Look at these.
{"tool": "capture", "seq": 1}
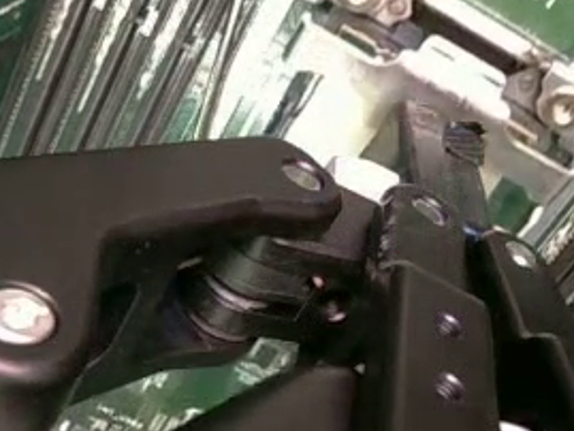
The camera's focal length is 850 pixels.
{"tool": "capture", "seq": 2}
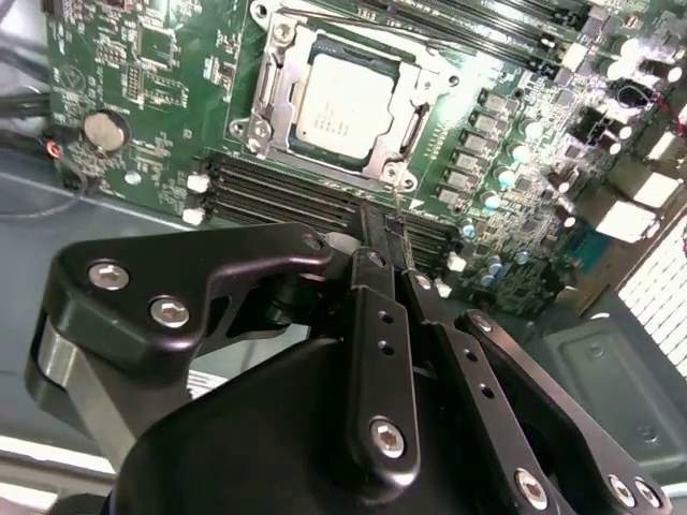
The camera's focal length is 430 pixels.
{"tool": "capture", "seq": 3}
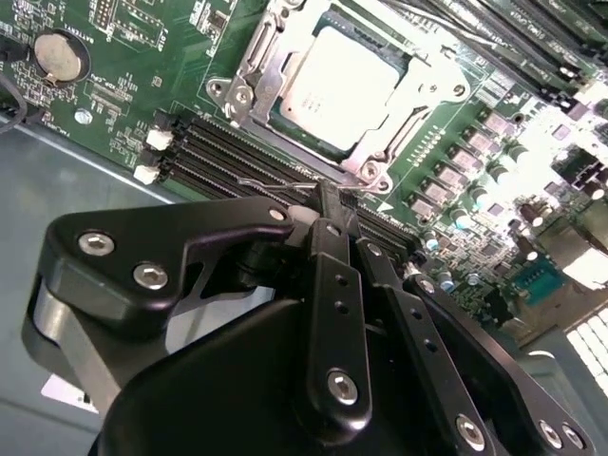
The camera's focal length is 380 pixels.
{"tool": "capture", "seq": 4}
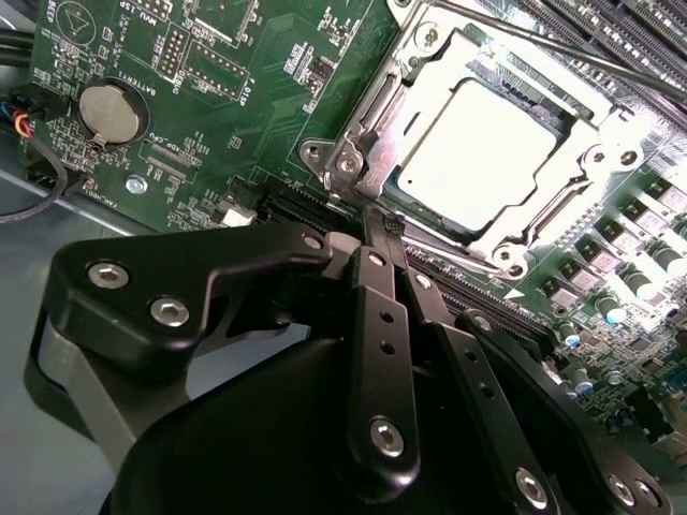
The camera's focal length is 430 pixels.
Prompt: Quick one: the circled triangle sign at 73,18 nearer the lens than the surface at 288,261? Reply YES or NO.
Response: NO

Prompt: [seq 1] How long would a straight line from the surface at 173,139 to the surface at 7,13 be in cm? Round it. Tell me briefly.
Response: Close to 4cm.

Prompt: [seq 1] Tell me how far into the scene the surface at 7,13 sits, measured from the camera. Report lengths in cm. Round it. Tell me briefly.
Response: Approximately 16cm.

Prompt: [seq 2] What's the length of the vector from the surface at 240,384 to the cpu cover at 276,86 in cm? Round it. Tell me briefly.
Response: Roughly 17cm in a straight line.

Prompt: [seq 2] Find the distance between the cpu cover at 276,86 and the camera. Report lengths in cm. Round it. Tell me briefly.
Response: Roughly 20cm.

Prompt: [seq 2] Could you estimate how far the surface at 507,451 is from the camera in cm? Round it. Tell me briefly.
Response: Its depth is about 7cm.

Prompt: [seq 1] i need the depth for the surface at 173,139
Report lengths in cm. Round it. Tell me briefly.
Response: It's 18cm away.

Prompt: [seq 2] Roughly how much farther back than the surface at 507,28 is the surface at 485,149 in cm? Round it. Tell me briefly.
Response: That's about 3cm.

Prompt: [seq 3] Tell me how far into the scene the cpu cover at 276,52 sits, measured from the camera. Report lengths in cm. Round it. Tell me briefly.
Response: The cpu cover at 276,52 sits about 16cm away.

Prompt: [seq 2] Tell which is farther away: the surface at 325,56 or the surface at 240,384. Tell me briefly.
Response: The more distant is the surface at 325,56.

